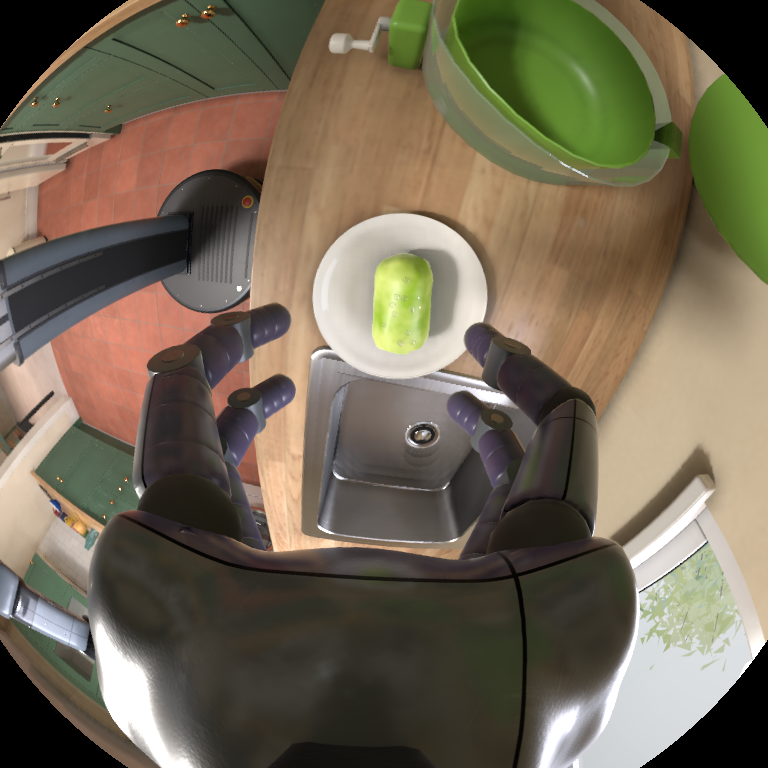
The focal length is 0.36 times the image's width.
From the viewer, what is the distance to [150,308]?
1.172m

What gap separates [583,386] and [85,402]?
3421 mm

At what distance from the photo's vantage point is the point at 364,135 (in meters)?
0.212

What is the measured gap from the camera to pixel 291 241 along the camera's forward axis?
0.277 metres

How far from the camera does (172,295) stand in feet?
2.970

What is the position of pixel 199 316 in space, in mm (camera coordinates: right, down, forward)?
(-982, -359, 1225)

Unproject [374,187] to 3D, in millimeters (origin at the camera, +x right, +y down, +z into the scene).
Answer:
(-10, -210, 246)

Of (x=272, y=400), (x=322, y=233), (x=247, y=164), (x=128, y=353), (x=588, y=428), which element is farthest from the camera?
(x=128, y=353)

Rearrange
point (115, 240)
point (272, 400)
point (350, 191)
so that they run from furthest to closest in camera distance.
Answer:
point (115, 240) → point (350, 191) → point (272, 400)

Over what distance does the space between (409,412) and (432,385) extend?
0.828 feet

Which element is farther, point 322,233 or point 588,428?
point 322,233

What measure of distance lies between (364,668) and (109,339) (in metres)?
2.306

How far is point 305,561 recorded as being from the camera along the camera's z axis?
31mm

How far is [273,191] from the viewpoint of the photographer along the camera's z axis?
24.2 centimetres

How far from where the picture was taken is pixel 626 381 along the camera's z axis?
1.217 ft

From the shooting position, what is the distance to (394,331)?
27.5 centimetres

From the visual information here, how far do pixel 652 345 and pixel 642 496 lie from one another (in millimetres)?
253

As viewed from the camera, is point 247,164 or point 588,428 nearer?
point 588,428

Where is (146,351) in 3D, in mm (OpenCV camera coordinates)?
(-1522, -208, 1318)

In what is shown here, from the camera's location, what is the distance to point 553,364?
0.364m

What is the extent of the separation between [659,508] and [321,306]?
1.865 feet

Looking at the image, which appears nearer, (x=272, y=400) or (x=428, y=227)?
(x=272, y=400)

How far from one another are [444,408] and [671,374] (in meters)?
0.477
